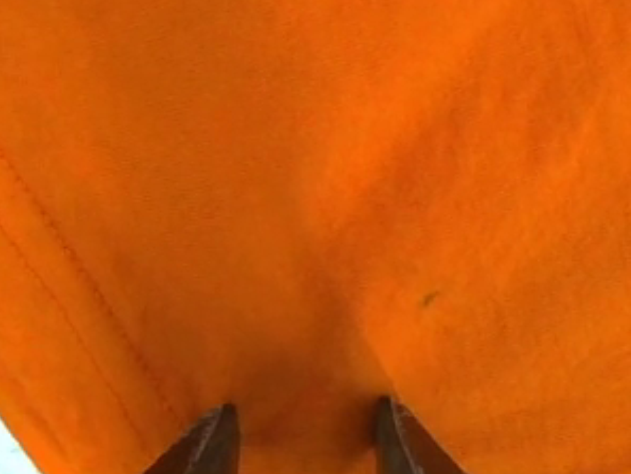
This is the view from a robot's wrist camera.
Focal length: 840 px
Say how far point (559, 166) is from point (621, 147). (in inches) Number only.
0.4
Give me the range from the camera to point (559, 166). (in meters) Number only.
0.130
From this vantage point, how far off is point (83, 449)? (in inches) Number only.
5.8
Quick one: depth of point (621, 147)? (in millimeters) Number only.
129
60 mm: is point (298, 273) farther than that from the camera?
yes
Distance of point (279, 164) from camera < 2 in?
no
